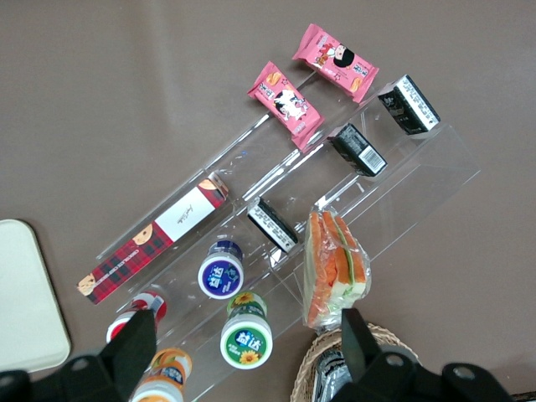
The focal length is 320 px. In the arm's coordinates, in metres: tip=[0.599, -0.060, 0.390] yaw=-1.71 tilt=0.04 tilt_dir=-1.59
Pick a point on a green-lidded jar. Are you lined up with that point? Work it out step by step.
Green-lidded jar: at (246, 342)
Spot straight below the gripper: (257, 218)
Offset right in the picture ≈ -0.014 m
Offset up in the picture ≈ -0.116 m
Picture right, in the arm's axes = (cos(yaw), sin(yaw)) = (cos(-1.71), sin(-1.71)) = (-0.139, -0.990)
Picture up, in the arm's axes = (-sin(yaw), cos(yaw)) = (0.990, -0.139)
Move = offset right · picture right + offset up · picture up = -0.014 · (-0.139, -0.990) + (-0.116) · (0.990, -0.139) = (-0.113, 0.030) m
New position = tip + move = (0.599, -0.060) + (-0.113, 0.030) = (0.486, -0.030) m
Length of the move = √((-0.113)² + 0.030²) = 0.117 m
Lined up (within 0.02 m)? 0.117 ≥ 0.02, so no
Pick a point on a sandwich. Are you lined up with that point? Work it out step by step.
Sandwich: at (335, 265)
Spot straight below the gripper: (257, 218)
Offset right in the picture ≈ 0.077 m
Offset up in the picture ≈ -0.032 m
Picture right, in the arm's axes = (cos(yaw), sin(yaw)) = (cos(-1.71), sin(-1.71)) = (-0.139, -0.990)
Picture up, in the arm's axes = (-sin(yaw), cos(yaw)) = (0.990, -0.139)
Move = offset right · picture right + offset up · picture up = 0.077 · (-0.139, -0.990) + (-0.032) · (0.990, -0.139) = (-0.042, -0.072) m
New position = tip + move = (0.599, -0.060) + (-0.042, -0.072) = (0.557, -0.132) m
Length of the move = √((-0.042)² + (-0.072)²) = 0.083 m
Lined up (within 0.02 m)? 0.083 ≥ 0.02, so no
